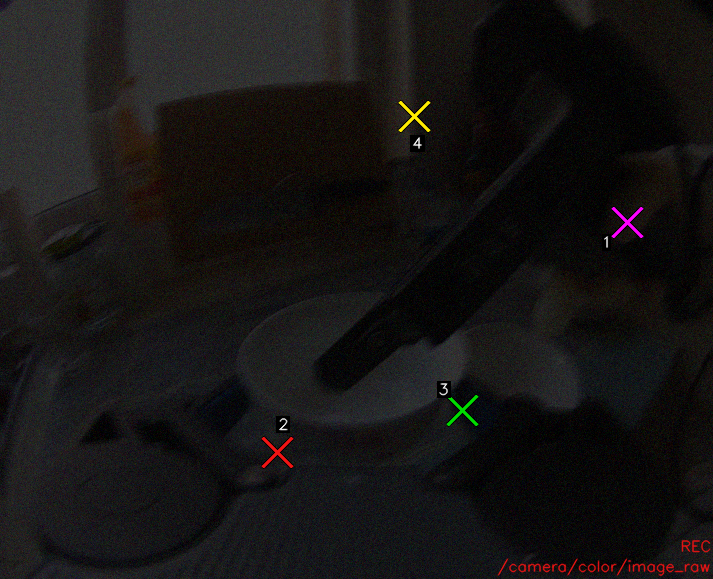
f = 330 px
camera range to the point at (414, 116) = 56 cm
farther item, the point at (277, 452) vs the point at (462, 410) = The point at (277, 452)
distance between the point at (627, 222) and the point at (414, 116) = 57 cm
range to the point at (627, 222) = 9 cm
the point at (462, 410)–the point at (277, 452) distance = 18 cm
